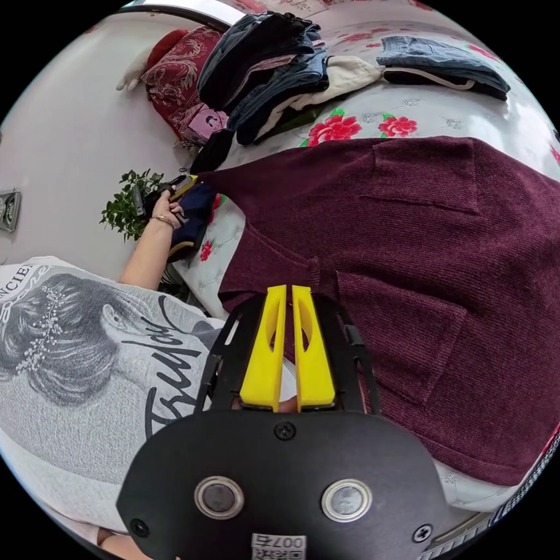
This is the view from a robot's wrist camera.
Prompt: Find the burgundy dress and give the pixel.
Response: column 431, row 247

